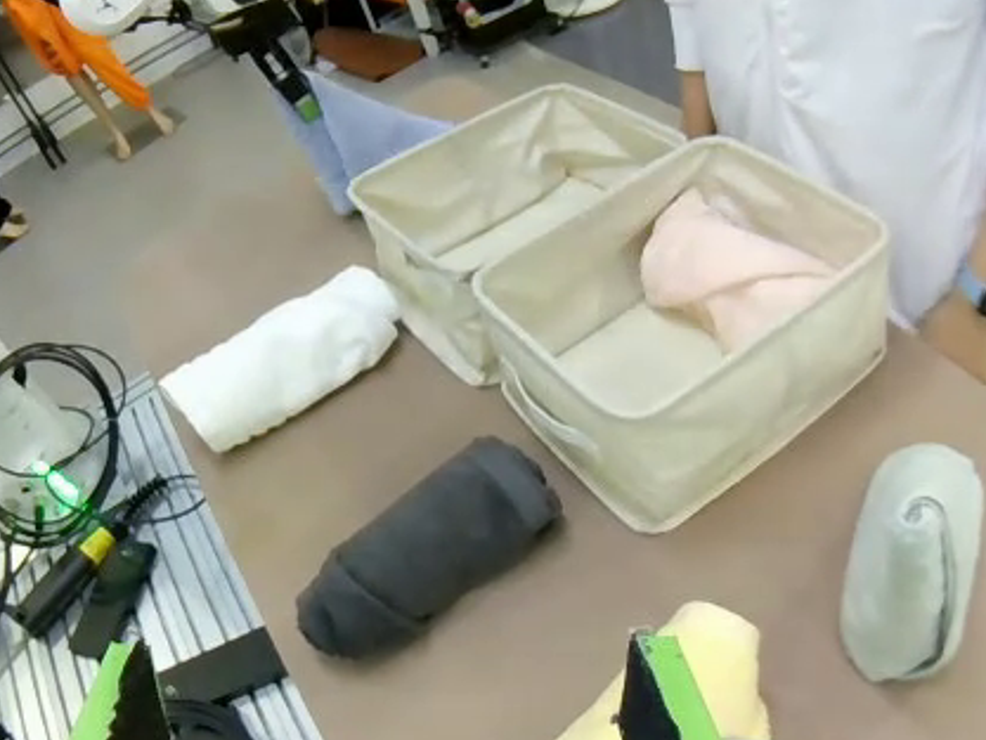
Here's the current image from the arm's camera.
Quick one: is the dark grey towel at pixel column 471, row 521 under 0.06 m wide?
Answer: no
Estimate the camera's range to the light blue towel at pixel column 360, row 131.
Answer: 98 cm
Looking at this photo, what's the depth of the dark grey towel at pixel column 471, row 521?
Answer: 62 cm
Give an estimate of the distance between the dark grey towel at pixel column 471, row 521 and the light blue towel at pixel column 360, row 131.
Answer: 56 cm
